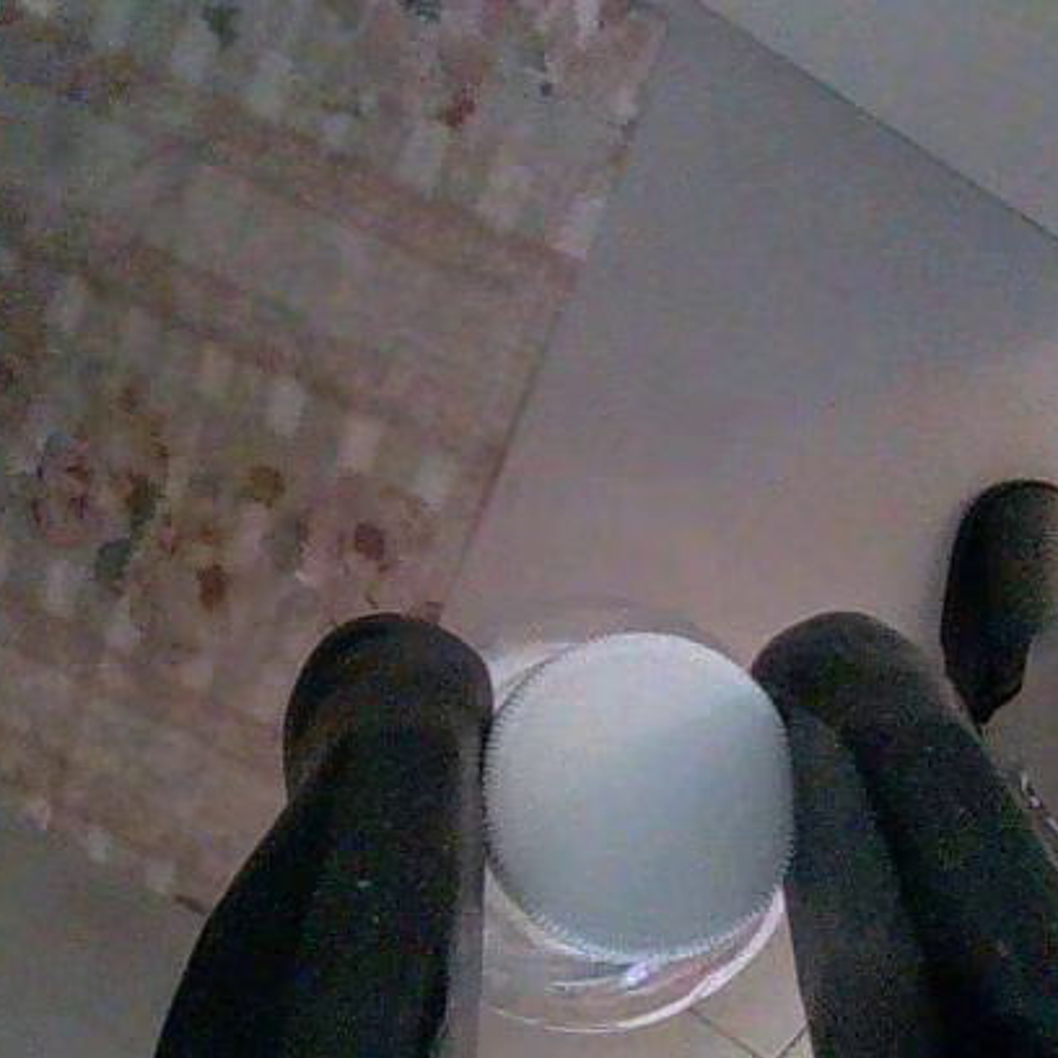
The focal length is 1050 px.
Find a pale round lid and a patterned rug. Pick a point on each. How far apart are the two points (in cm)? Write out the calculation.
Pale round lid: at (639, 776), depth ≈ 8.9 cm
Patterned rug: at (237, 270), depth ≈ 65.3 cm
Gap across the image ≈ 30.9 cm
Depth gap = 65.3 - 8.9 = 56.4 cm
Distance = √(gap across the image² + depth gap²) = √(30.9² + 56.4²) = 64.3 cm
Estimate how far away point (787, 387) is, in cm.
60.5
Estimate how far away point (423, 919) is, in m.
0.062
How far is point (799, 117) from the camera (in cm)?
57.6
